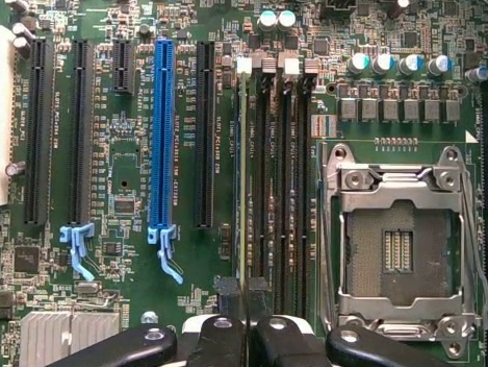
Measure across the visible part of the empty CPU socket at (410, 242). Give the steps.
Actual span ≈ 6.2 cm
Edges: (339, 242), (464, 242)
Span in the image = 464 - 339 = 125 px
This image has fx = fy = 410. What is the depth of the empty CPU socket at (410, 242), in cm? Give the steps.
Distance = focal length · actual span / span in the image = 410 · 6.2 / 125 = 20.3 cm
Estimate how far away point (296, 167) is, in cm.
20.3
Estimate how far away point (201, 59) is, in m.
0.201
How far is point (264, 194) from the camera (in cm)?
20.2
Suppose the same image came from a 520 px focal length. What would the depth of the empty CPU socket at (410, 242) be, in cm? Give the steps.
Distance = focal length · actual span / span in the image = 520 · 6.2 / 125 = 25.8 cm
